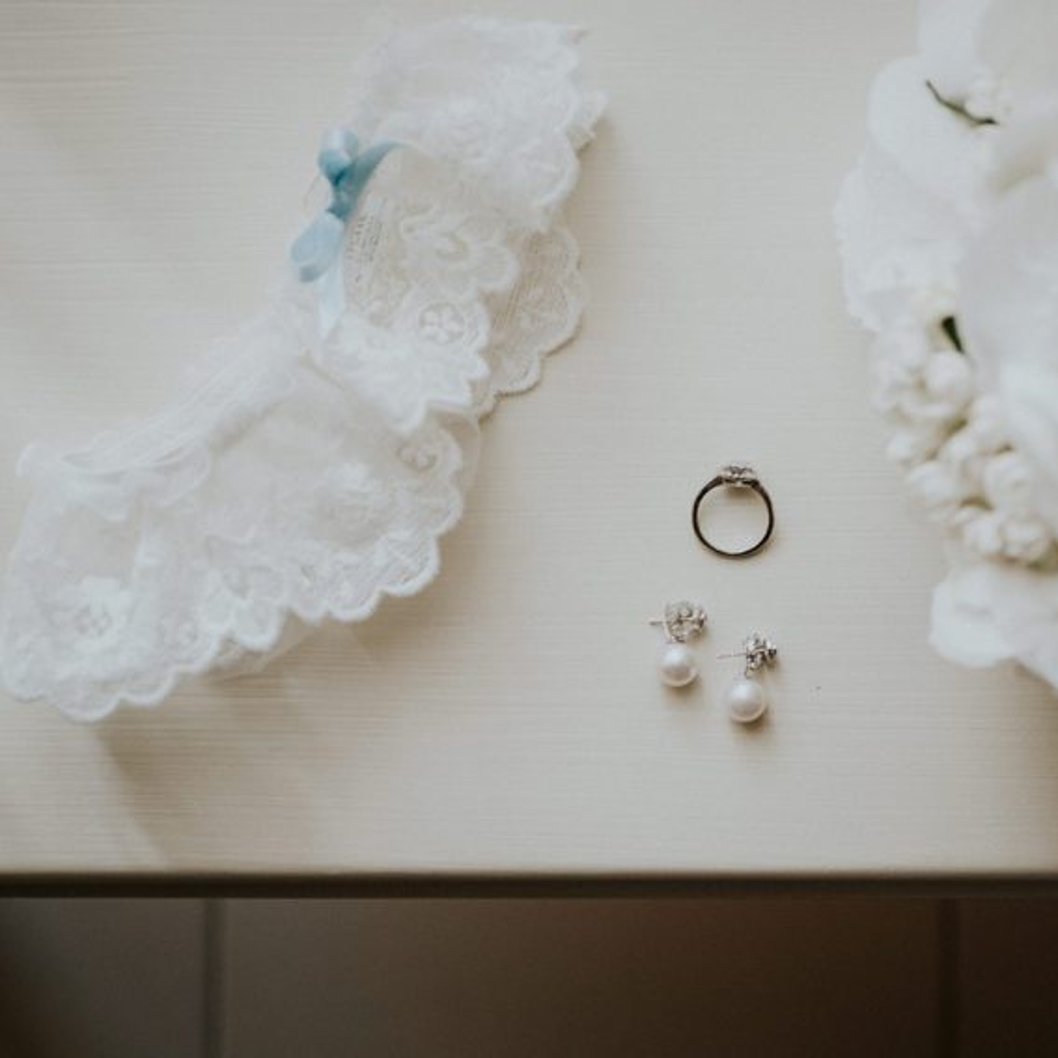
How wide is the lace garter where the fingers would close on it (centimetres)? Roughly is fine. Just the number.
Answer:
7
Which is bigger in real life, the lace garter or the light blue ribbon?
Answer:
lace garter
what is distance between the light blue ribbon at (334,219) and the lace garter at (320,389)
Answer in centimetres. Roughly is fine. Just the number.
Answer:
4
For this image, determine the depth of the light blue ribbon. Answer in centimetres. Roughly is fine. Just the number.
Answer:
46
